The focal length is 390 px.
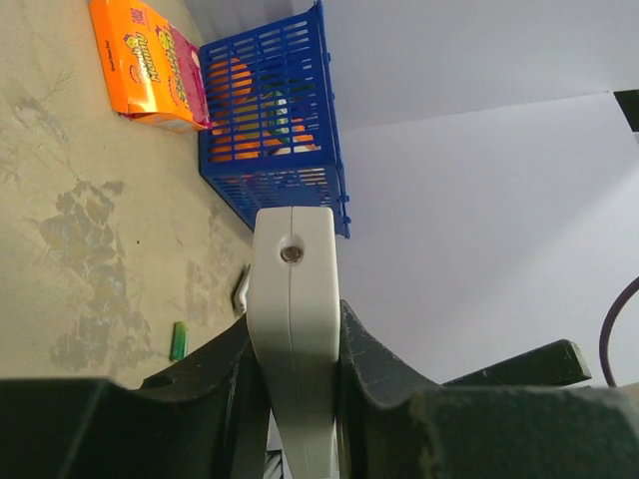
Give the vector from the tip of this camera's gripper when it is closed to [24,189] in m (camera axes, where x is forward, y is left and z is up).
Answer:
(0.099, 0.185, 0.059)

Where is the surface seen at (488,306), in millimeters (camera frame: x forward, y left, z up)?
(840, -353, -139)

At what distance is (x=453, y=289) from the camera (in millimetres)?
859

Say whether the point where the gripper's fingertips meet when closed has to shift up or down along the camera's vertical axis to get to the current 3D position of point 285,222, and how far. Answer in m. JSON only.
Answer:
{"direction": "up", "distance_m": 0.029}

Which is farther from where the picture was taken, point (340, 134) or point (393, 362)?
point (340, 134)

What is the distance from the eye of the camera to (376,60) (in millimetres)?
761

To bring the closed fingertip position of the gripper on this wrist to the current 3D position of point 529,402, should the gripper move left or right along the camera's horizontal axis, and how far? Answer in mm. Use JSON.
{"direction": "right", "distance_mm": 25}

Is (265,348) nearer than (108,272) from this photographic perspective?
Yes

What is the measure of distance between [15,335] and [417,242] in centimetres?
77.8

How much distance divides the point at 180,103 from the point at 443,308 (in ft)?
2.202

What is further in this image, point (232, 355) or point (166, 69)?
point (166, 69)

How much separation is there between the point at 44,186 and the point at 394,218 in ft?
2.440

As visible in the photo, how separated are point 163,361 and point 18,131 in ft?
0.804

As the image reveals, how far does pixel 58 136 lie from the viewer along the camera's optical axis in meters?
0.284

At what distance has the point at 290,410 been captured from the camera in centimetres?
11.3

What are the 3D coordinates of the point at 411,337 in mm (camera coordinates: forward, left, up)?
(843, -187, -206)

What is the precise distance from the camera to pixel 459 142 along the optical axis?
3.129ft

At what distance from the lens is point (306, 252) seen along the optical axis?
90 mm

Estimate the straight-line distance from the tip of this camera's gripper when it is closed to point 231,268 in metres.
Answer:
0.535

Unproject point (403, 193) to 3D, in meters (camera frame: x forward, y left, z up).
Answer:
(0.933, -0.187, 0.119)

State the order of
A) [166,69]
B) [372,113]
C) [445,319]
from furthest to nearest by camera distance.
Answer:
[372,113]
[445,319]
[166,69]

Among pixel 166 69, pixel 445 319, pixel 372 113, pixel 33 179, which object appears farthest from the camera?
pixel 372 113

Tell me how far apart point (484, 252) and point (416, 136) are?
332mm

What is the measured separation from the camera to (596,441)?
30 millimetres

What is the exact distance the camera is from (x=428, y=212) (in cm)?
91.4

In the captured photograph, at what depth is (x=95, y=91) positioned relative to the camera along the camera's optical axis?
1.099 ft

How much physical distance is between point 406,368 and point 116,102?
379 millimetres
